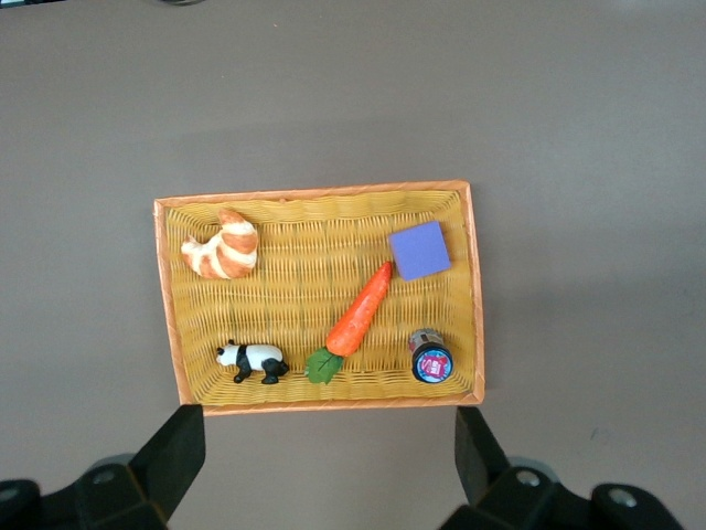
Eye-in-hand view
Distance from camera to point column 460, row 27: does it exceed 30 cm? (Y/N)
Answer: Y
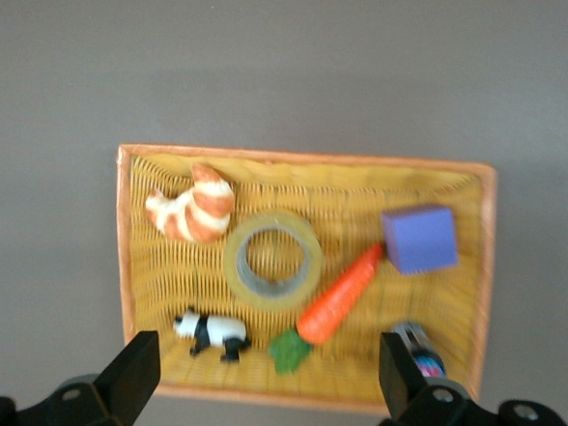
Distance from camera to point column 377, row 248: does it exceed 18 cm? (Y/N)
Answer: Y
